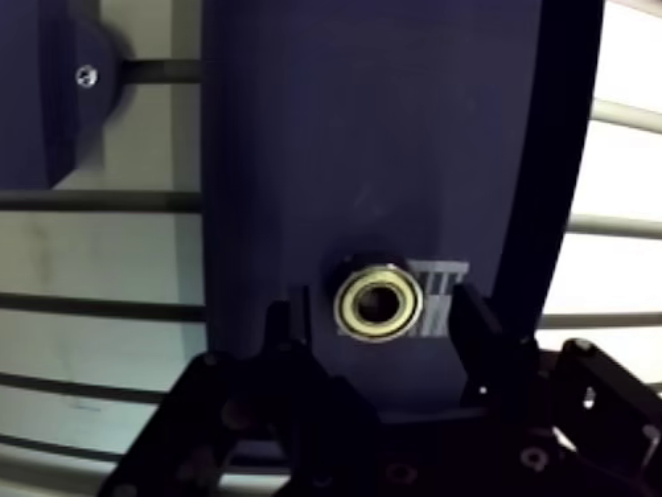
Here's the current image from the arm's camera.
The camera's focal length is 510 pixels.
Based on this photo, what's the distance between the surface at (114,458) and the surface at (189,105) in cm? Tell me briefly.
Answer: About 19.7 centimetres.
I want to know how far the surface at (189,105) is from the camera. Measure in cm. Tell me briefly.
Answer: Maybe 17.0 centimetres.
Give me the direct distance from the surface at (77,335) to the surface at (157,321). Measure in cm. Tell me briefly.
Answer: My estimate is 4.2 centimetres.
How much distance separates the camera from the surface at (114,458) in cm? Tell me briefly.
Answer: It's 24.6 centimetres away.
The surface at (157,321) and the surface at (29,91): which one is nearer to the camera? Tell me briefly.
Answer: The nearer one is the surface at (29,91).
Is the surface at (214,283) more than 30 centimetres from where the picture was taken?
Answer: No
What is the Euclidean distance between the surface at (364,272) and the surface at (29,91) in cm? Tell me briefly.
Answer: My estimate is 13.4 centimetres.
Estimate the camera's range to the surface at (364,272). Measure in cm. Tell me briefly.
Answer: 18.7 centimetres, roughly.
